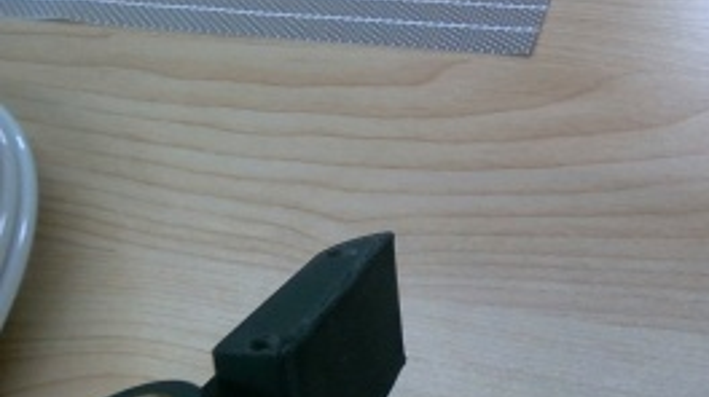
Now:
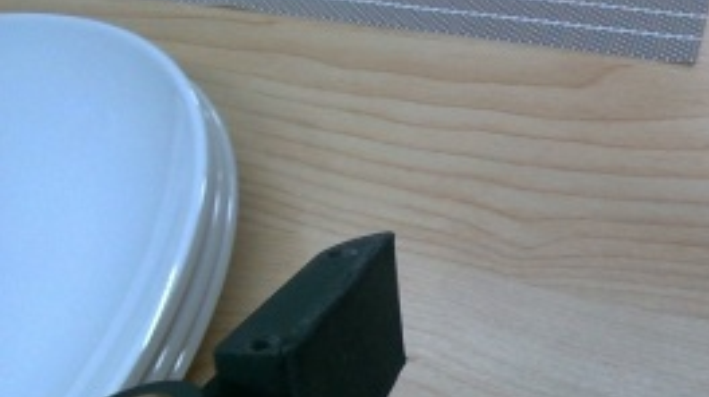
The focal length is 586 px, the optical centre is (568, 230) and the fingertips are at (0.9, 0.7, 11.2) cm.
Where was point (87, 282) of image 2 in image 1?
out of view
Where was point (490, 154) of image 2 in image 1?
[321, 157]
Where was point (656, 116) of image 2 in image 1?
[489, 109]
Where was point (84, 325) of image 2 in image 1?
out of view
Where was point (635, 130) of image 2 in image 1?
[467, 124]
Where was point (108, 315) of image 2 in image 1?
out of view
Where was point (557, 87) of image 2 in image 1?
[394, 86]
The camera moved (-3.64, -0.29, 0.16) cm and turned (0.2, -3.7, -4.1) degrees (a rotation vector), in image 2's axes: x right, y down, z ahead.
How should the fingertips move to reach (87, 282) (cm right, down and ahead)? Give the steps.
Same point in image 1: out of view, so can't triangulate
Depth ≈ 14.6 cm
Right of the camera = (x - centre x) · depth / focal length = (87 - 568) · 14.6 / 586 = -12.0 cm
Down from the camera = (y - centre y) · depth / focal length = (282 - 230) · 14.6 / 586 = 1.3 cm
From the fingertips = (right, down, depth) - fingertips = (-12.0, 1.3, 14.6) - (0.9, 0.7, 11.2) = (-12.9, 0.6, 3.4) cm
Is that point where the fingertips would close? no
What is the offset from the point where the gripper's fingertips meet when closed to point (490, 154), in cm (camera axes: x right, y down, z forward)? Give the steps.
Same point in image 1: (321, 157)
Lens distortion: small
Corrected for the turn = (321, 157) rotated by (-0.2, 3.7, 4.1) degrees = (370, 145)
Shift in x = 370 - 490 = -120 px
Pixels from centre = 370 - 568 = -198 px
Depth = (focal length · move right - pixels from centre · move ahead) / shift = (586 · (-3.64) - (-198) · 0.16) / (-120) = (-2133.04 - (-31.68)) / (-120) = -2101.36 / (-120) = 17.5 cm
Right of the camera = (x - centre x) · depth / focal length = (490 - 568) · 17.5 / 586 = -2.3 cm
Down from the camera = (y - centre y) · depth / focal length = (154 - 230) · 17.5 / 586 = -2.3 cm
From the fingertips = (right, down, depth) - fingertips = (-2.3, -2.3, 17.5) - (0.9, 0.7, 11.2) = (-3.2, -3.0, 6.3) cm
Is that point where the fingertips would close? no
